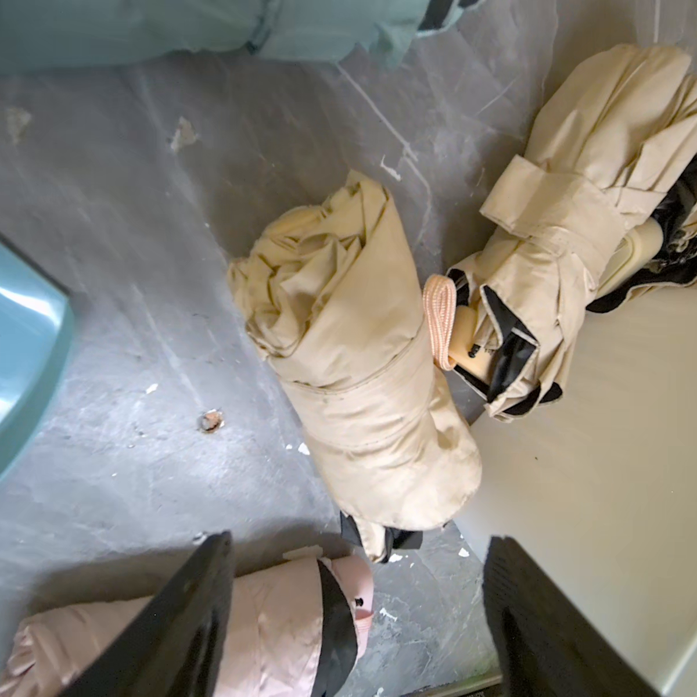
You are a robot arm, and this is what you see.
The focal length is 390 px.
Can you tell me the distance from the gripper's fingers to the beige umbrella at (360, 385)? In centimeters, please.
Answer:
5.1 cm
